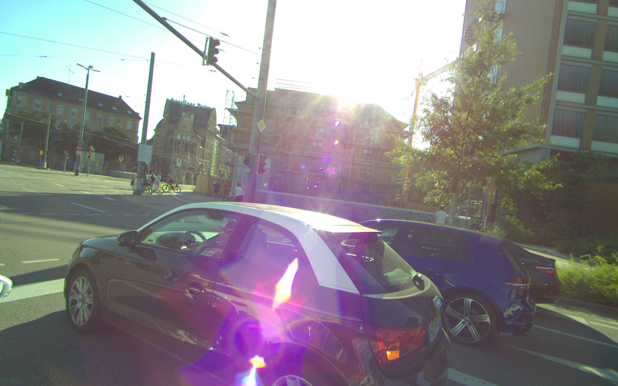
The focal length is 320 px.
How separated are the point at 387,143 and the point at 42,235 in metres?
35.3

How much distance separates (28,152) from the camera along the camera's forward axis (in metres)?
70.7

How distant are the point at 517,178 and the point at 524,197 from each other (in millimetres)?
20095

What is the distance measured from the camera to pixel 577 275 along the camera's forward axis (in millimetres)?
7896

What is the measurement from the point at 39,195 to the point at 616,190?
120ft

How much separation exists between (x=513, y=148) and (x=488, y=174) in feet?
3.25

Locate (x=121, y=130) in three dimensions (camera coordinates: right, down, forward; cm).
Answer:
(-4507, -1628, 7574)

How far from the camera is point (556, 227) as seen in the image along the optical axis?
22249mm

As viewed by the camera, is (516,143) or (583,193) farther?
(583,193)

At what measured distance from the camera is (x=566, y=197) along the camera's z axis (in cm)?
2164

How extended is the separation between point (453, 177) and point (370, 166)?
95.8ft

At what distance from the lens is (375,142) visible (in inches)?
1497

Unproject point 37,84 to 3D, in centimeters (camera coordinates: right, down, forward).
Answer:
(-6198, -2556, 7221)

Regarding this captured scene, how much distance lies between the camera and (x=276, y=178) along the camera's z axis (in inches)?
1238

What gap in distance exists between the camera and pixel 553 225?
22.3 m

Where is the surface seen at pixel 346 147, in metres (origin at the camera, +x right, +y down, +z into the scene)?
(4.30, -6.21, 38.12)

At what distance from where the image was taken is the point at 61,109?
2913 inches

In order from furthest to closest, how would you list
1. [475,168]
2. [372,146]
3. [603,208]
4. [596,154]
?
[372,146]
[596,154]
[603,208]
[475,168]

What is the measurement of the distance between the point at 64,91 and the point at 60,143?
14953 millimetres

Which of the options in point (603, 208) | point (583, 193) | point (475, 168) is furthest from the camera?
point (603, 208)

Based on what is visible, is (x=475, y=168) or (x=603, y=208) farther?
(x=603, y=208)

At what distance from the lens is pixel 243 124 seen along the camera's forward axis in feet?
125

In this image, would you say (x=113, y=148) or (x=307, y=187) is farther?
(x=113, y=148)
